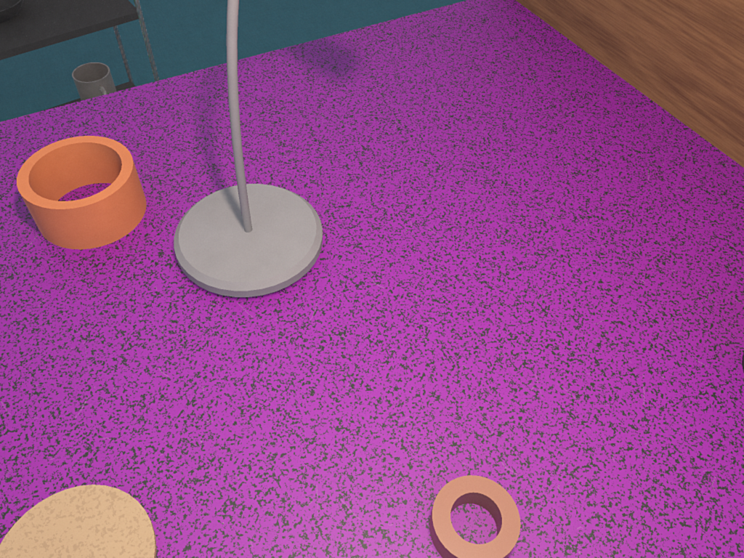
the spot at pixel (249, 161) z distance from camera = 63.9 cm
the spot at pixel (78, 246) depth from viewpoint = 55.6 cm
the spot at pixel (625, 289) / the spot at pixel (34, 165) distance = 51.5 cm
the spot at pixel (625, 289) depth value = 54.6 cm
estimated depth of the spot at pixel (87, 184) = 61.1 cm
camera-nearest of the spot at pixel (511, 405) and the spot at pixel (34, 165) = The spot at pixel (511, 405)
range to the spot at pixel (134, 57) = 242.2 cm
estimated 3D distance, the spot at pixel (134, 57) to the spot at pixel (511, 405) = 237.3 cm
